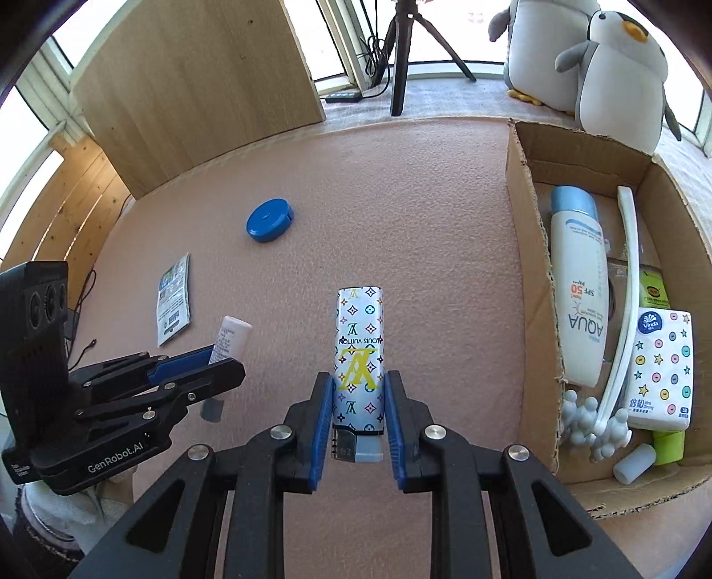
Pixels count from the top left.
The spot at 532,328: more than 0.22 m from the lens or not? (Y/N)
N

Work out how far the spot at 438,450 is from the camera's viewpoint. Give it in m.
0.072 m

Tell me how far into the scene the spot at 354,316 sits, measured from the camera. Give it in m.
0.126 m

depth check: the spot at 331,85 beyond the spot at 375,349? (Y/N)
Y

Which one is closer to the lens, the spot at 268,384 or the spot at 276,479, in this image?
the spot at 276,479

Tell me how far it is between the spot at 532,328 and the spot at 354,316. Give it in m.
0.101 m

